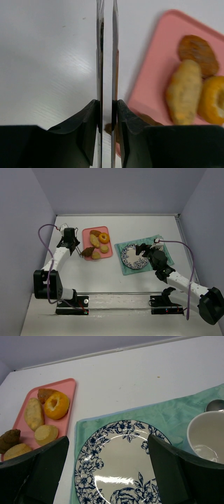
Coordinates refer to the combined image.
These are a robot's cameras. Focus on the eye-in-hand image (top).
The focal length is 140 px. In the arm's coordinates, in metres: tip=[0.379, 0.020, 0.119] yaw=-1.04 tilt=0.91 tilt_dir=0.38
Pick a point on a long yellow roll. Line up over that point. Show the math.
Long yellow roll: pixel (185, 92)
Spot straight below the gripper: (99, 95)
Gap right in the picture ≈ 0.145 m
Gap up in the picture ≈ 0.004 m
Picture right, in the arm's axes = (cos(yaw), sin(yaw)) = (cos(-1.04), sin(-1.04)) = (0.506, -0.862)
Picture up, in the arm's axes = (-sin(yaw), cos(yaw)) = (0.862, 0.506)
Move = gap right · picture right + gap up · picture up = 0.145 · (0.506, -0.862) + 0.004 · (0.862, 0.506) = (0.077, -0.123) m
New position = tip + move = (0.379, 0.020) + (0.077, -0.123) = (0.456, -0.103) m
Length of the move = √(0.077² + (-0.123)²) = 0.145 m
Already lined up (within 0.02 m)? 0.145 ≥ 0.02, so no
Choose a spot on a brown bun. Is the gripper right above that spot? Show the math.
Brown bun: pixel (196, 52)
Spot straight below the gripper: (99, 95)
Gap right in the picture ≈ 0.178 m
Gap up in the picture ≈ 0.078 m
Picture right, in the arm's axes = (cos(yaw), sin(yaw)) = (cos(-1.04), sin(-1.04)) = (0.506, -0.862)
Picture up, in the arm's axes = (-sin(yaw), cos(yaw)) = (0.862, 0.506)
Move = gap right · picture right + gap up · picture up = 0.178 · (0.506, -0.862) + 0.078 · (0.862, 0.506) = (0.157, -0.114) m
New position = tip + move = (0.379, 0.020) + (0.157, -0.114) = (0.536, -0.094) m
Length of the move = √(0.157² + (-0.114)²) = 0.194 m
Lined up (within 0.02 m)? 0.194 ≥ 0.02, so no
